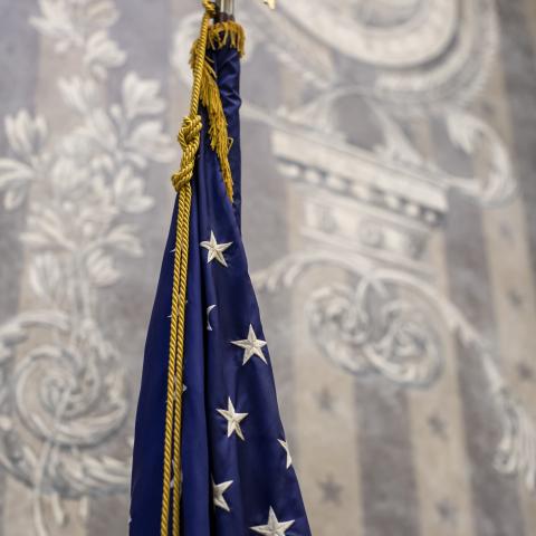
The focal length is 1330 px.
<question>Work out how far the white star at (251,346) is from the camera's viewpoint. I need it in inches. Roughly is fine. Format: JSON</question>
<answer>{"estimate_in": 72}</answer>
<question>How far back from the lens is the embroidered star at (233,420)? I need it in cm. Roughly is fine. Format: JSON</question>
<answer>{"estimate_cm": 178}</answer>
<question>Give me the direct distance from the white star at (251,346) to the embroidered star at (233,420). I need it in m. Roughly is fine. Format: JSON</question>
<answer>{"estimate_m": 0.12}</answer>
